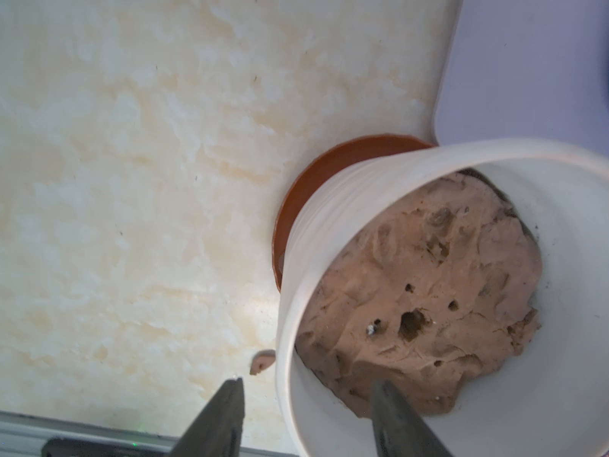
The surface at column 92, row 234 and the surface at column 506, row 229 sit about 35.7 centimeters from each other.
The surface at column 506, row 229 has a depth from the camera of 16.5 centimeters.
The camera is separated from the surface at column 92, row 234 by 25.6 centimeters.
